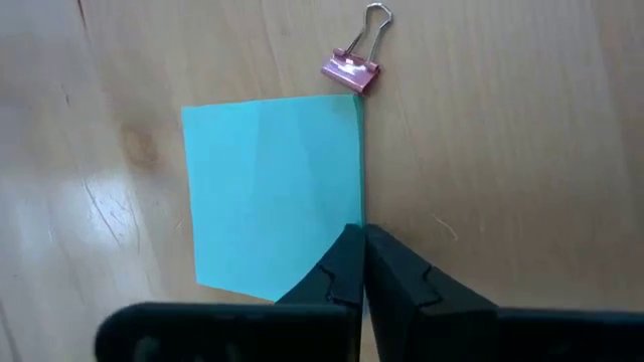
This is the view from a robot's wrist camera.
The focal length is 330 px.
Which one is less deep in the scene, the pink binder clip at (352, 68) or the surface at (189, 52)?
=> pink binder clip at (352, 68)
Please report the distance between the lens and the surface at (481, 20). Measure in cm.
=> 8.4
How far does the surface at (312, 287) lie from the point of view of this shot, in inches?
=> 2.5
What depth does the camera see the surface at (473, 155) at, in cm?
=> 8.9
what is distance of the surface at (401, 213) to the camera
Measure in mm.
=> 100
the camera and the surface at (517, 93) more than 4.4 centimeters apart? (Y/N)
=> Y
